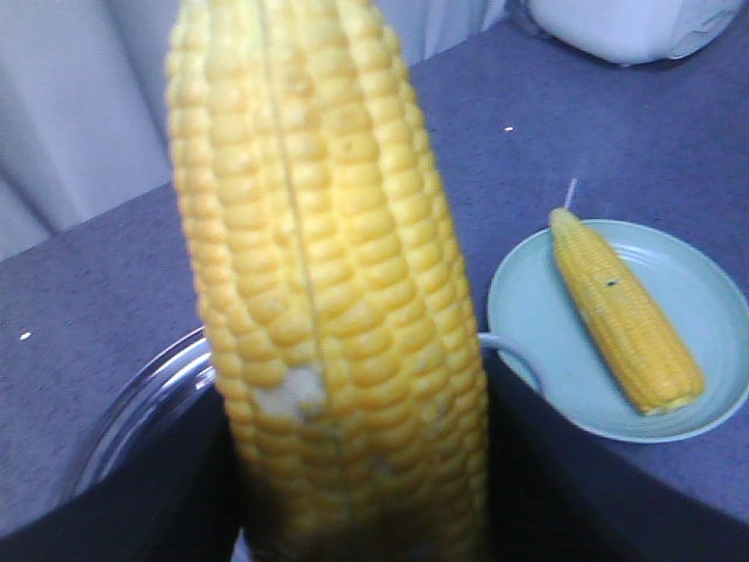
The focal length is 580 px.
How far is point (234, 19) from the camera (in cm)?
8.1
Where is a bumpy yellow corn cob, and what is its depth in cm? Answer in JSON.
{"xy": [644, 350], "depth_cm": 41.1}
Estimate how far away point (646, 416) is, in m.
0.41
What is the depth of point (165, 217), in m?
0.59
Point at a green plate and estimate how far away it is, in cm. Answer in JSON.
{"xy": [531, 309], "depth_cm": 47.9}
